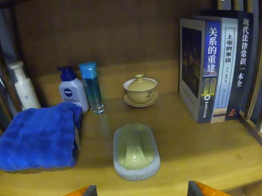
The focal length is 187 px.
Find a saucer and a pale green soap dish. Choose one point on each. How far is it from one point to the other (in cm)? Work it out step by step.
Saucer: at (141, 106), depth ≈ 44.1 cm
Pale green soap dish: at (137, 151), depth ≈ 26.0 cm
Gap across the image ≈ 8.4 cm
Depth gap = 44.1 - 26.0 = 18.1 cm
Straight-line distance = sqrt(gap across the image^2 + depth gap^2) = sqrt(8.4^2 + 18.1^2) = 20.0 cm
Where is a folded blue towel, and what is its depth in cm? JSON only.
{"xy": [39, 138], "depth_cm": 27.9}
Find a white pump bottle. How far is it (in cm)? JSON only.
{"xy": [23, 84], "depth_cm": 36.7}
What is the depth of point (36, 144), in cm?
26.8
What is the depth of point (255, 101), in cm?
31.7
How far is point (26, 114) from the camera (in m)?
0.35
